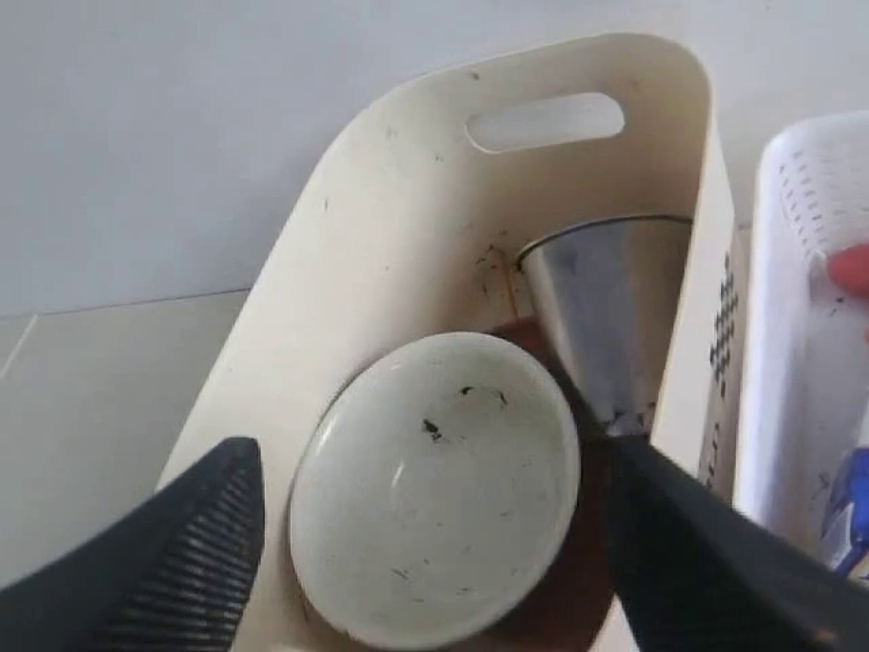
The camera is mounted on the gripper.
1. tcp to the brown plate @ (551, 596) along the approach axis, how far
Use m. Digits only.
0.096
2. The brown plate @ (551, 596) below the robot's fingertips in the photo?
yes
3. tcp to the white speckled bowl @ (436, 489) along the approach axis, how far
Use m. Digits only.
0.157
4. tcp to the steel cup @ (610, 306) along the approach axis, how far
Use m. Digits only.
0.139
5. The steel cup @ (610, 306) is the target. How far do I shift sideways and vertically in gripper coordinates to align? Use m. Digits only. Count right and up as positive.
(+0.071, -0.020)
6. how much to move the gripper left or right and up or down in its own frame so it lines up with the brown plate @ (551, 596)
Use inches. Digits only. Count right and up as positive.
(+1.8, -4.7)
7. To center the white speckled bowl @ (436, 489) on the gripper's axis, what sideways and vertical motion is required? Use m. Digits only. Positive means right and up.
(+0.004, -0.117)
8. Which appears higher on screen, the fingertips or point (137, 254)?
point (137, 254)
